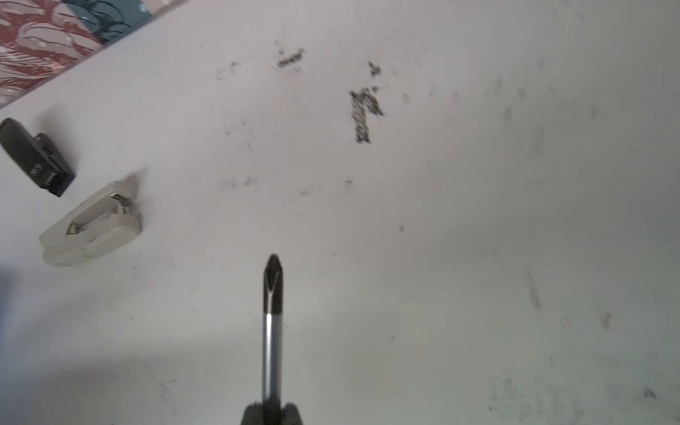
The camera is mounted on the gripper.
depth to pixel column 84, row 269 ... 12.2in.
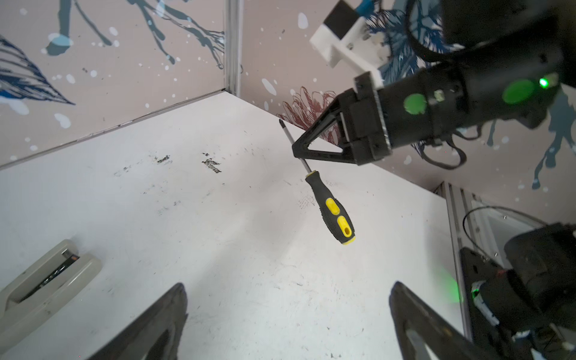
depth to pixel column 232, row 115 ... 22.7in.
